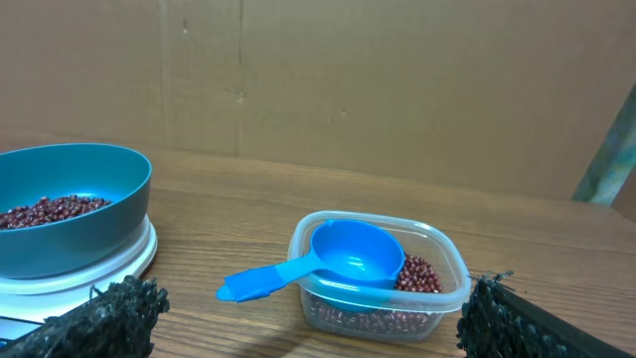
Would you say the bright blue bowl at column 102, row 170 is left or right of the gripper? left
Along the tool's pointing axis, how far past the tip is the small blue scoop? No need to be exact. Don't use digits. twenty centimetres
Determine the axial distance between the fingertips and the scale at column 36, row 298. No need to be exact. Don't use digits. thirteen centimetres
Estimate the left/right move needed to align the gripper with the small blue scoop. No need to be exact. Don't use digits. right four centimetres
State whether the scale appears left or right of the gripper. left
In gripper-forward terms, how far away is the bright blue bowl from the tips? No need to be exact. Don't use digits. twenty-seven centimetres
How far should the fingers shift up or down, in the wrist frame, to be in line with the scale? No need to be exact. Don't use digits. down thirteen centimetres
